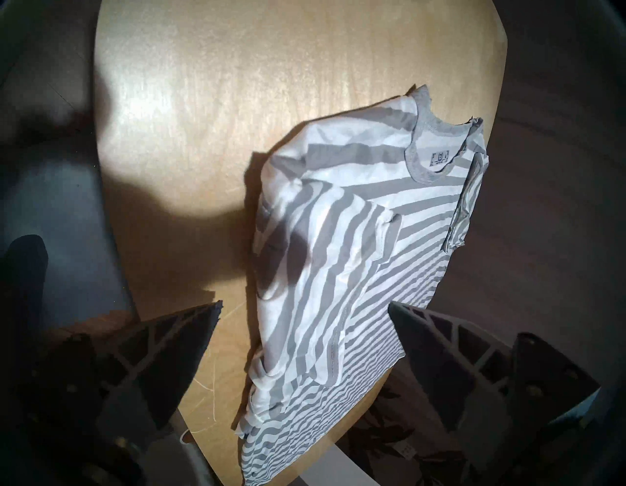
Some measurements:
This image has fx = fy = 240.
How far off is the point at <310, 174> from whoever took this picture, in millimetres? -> 127 millimetres
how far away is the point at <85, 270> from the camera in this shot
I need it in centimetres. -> 7.8 centimetres
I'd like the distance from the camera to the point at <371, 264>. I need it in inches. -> 8.8 inches
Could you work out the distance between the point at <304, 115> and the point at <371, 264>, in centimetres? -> 15.0 centimetres
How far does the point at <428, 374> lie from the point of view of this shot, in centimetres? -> 7.7 centimetres
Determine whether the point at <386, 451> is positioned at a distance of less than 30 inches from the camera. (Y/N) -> N
